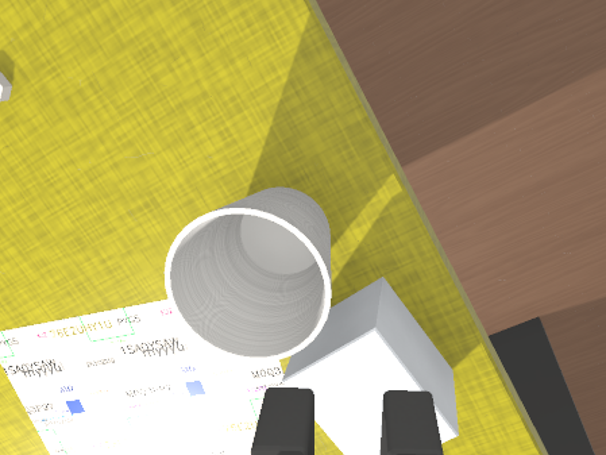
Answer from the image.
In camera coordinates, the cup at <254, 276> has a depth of 350 millimeters.
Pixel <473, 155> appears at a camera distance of 1192 millimeters.
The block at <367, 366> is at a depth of 299 millimeters.
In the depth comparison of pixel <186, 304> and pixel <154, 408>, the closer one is pixel <186, 304>.
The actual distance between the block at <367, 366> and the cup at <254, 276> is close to 94 millimeters.
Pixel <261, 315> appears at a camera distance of 323 millimeters.
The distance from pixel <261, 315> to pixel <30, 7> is 218 millimeters.
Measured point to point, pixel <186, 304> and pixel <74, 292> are 140 millimeters apart.
